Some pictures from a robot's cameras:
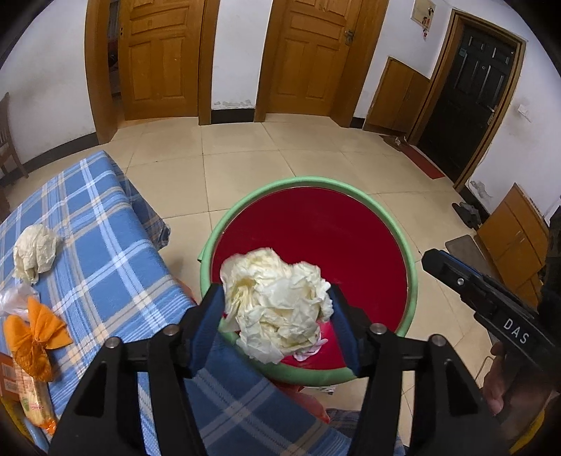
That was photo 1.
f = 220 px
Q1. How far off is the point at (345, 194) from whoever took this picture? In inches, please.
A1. Approximately 11.0 in.

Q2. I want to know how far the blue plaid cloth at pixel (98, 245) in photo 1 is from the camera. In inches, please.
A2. 6.0 in.

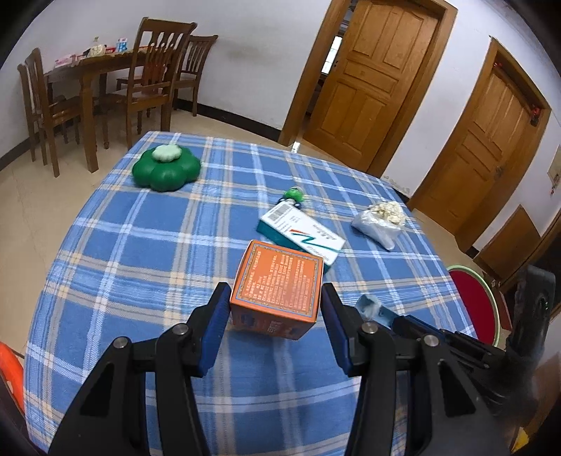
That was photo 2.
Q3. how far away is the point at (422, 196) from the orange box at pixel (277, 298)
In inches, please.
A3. They're about 82.1 in apart.

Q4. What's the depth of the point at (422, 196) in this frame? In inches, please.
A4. I'd say 65.6 in.

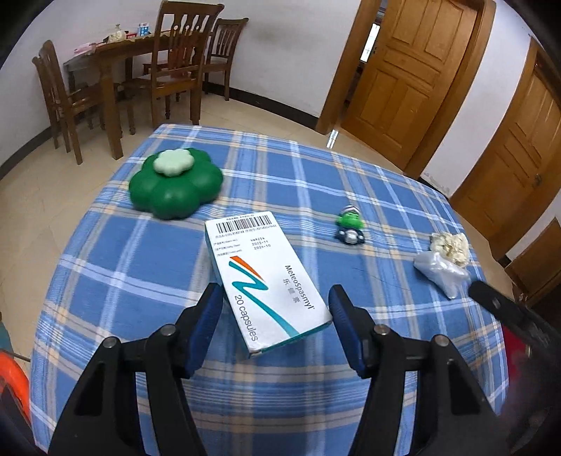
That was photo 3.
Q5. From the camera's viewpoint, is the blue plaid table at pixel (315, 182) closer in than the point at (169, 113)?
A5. Yes.

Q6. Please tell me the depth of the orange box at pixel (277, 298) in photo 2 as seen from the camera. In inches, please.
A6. Maybe 4.3 in.

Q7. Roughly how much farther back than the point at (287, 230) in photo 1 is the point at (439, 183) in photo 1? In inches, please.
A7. The gap is 51.6 in.

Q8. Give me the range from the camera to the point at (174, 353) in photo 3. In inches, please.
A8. The camera is 2.5 in from the point at (174, 353) in photo 3.

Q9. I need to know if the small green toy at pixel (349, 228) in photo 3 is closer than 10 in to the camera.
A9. Yes.

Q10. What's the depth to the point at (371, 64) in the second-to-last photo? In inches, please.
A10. Around 54.6 in.

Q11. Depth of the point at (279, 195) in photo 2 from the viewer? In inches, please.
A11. The point at (279, 195) in photo 2 sits about 11.7 in away.

